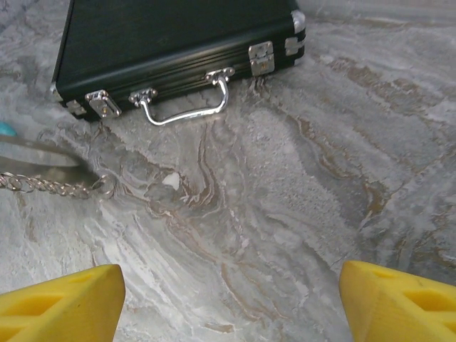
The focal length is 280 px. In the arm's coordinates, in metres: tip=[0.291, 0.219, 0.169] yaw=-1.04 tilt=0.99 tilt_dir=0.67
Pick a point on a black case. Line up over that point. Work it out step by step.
Black case: pixel (130, 53)
Spot straight below the gripper: (272, 310)
Offset right in the picture ≈ -0.128 m
Offset up in the picture ≈ 0.260 m
Picture right, in the arm's axes = (cos(yaw), sin(yaw)) = (cos(-1.04), sin(-1.04)) = (0.506, -0.862)
Picture up, in the arm's axes = (-sin(yaw), cos(yaw)) = (0.862, 0.506)
Move = offset right * picture right + offset up * picture up = -0.128 * (0.506, -0.862) + 0.260 * (0.862, 0.506) = (0.159, 0.242) m
Goal = tip + move = (0.291, 0.219) + (0.159, 0.242) = (0.450, 0.461) m
Length of the move = sqrt(0.159^2 + 0.242^2) = 0.290 m
Already lined up (within 0.02 m)? 0.290 >= 0.02, so no
